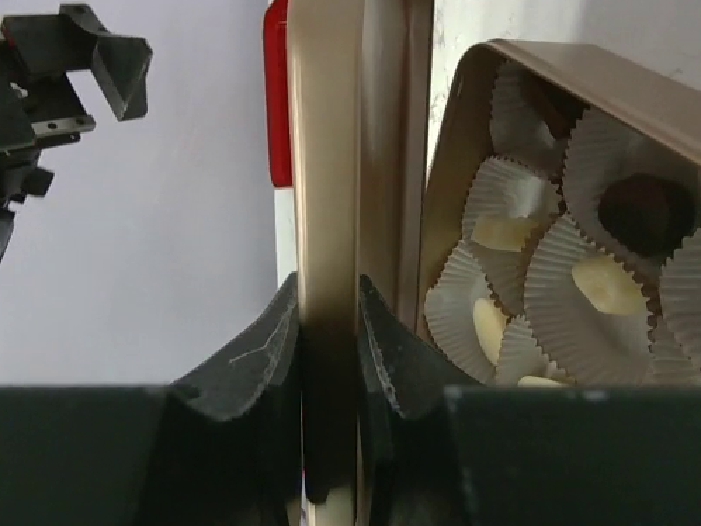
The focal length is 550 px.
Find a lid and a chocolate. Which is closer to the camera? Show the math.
Lid: at (358, 93), depth ≈ 8.7 cm
Chocolate: at (645, 210), depth ≈ 21.1 cm
Compare the depths: 8.7 < 21.1
Closer: lid
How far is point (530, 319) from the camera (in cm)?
26.6
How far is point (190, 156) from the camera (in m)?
0.847
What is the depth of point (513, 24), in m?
0.306
